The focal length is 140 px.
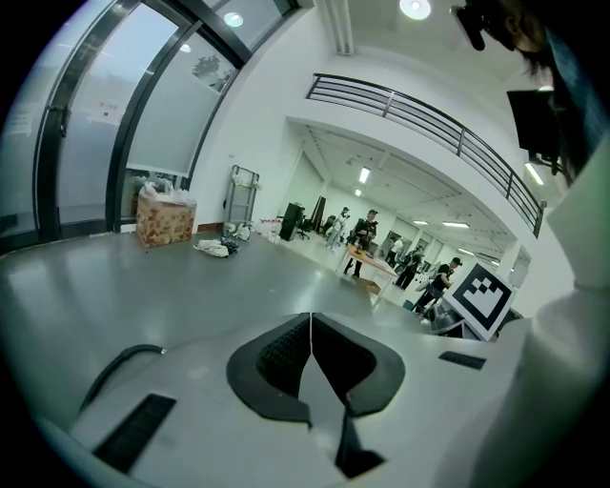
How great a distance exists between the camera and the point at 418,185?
9.923 ft

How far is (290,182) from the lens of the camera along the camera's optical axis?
399.1 centimetres

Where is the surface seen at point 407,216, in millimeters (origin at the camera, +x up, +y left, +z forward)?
(1118, -4098, 5317)

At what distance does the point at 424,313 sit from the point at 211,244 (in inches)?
146.81

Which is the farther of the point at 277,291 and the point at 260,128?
the point at 260,128

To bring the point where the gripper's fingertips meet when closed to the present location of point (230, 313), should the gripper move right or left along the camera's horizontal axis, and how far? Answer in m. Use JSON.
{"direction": "left", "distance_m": 0.604}

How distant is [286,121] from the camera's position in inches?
89.26

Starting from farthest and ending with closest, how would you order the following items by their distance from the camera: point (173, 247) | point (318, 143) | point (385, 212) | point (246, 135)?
point (385, 212), point (318, 143), point (246, 135), point (173, 247)

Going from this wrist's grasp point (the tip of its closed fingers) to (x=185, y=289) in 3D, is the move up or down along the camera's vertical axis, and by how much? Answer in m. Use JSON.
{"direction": "down", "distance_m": 0.311}

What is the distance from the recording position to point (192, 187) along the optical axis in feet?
5.11

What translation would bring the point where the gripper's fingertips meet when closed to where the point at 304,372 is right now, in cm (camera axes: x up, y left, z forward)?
(-77.9, 3.8, 64.2)

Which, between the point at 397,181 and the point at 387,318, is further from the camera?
the point at 397,181

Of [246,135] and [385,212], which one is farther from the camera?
[385,212]

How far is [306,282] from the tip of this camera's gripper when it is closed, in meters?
1.86

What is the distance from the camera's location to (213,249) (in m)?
1.51

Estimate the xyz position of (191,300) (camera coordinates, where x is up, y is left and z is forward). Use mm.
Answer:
(-425, 876, 858)

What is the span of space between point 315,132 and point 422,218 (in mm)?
5287

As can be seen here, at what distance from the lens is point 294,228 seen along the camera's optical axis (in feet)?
13.46

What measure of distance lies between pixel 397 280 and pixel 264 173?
5067 millimetres

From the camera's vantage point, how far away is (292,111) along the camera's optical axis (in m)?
2.10

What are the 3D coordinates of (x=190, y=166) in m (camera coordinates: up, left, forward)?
(1.041, 1.600, 1.483)

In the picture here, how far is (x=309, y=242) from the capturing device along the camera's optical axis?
497.4cm

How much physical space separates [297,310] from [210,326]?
78.2 centimetres

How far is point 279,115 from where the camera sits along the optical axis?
2045 millimetres

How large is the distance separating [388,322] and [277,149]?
11.488ft

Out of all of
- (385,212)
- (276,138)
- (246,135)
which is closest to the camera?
(246,135)

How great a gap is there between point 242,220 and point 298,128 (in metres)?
2.38
